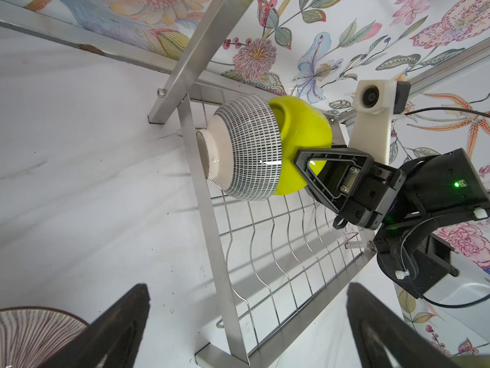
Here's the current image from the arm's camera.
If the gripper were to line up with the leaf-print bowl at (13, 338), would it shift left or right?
I'd say left.
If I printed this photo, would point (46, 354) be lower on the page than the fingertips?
Yes.
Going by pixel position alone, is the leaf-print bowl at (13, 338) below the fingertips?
Yes.
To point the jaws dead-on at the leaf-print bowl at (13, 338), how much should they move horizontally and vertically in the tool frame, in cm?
Move the gripper 15.1 cm left and 5.8 cm down.
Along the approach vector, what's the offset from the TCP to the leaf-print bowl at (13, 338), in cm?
1.7 cm along the approach axis.
